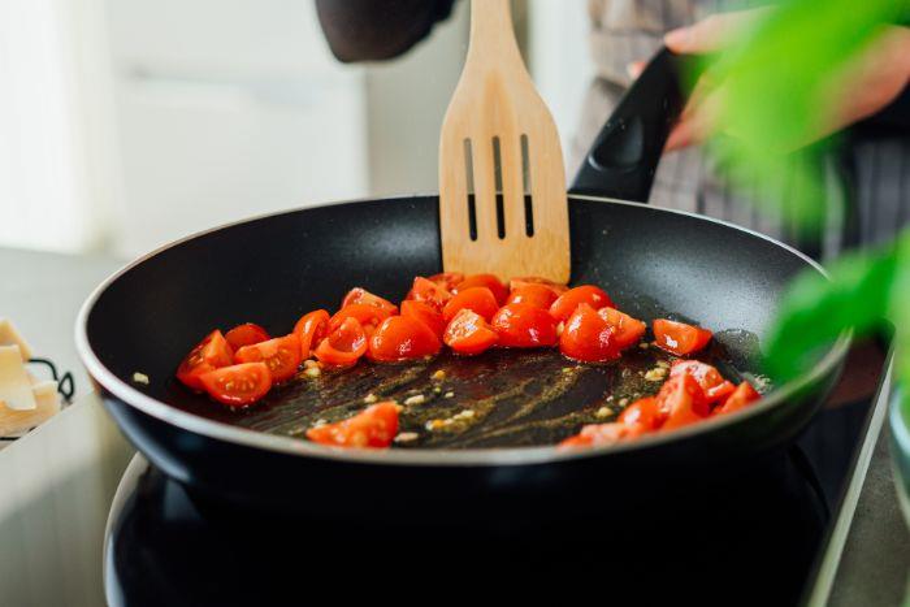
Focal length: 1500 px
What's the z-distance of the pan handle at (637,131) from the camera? 70.2 cm
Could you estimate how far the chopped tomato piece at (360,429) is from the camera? 54.8 cm
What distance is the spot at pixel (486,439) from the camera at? 57.3 cm
